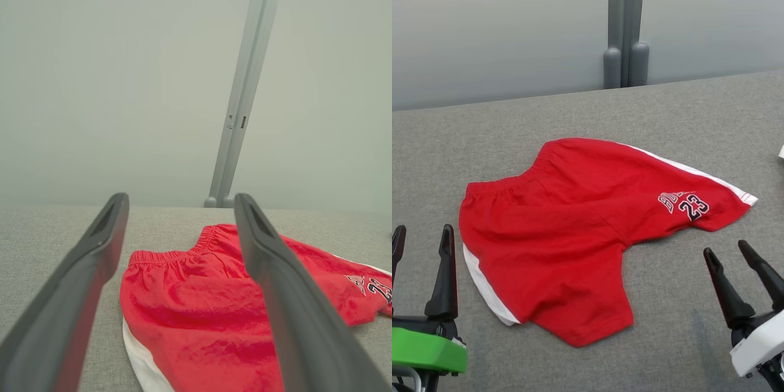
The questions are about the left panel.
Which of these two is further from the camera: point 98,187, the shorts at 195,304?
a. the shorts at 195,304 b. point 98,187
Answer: b
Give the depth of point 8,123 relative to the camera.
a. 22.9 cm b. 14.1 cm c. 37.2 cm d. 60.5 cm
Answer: d
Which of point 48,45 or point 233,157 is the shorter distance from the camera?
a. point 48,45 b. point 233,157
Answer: a
